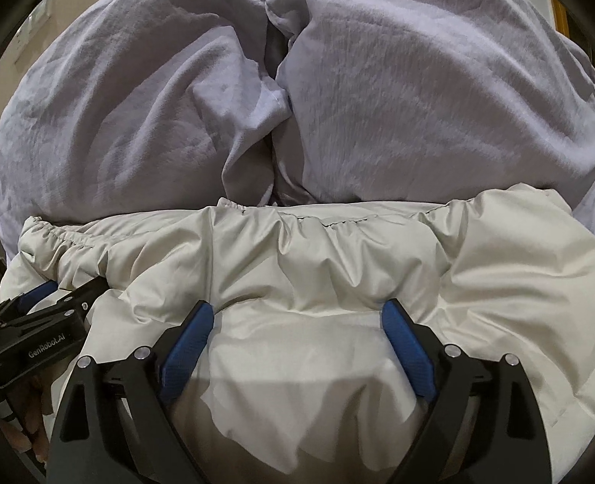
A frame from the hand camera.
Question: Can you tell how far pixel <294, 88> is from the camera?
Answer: around 168 millimetres

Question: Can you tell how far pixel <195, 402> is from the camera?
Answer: around 76 millimetres

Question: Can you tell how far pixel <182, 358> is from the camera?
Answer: around 77 millimetres

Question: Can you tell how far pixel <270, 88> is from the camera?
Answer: around 161 millimetres

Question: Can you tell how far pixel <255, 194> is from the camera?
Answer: around 198 millimetres

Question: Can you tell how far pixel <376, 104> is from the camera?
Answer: around 142 millimetres

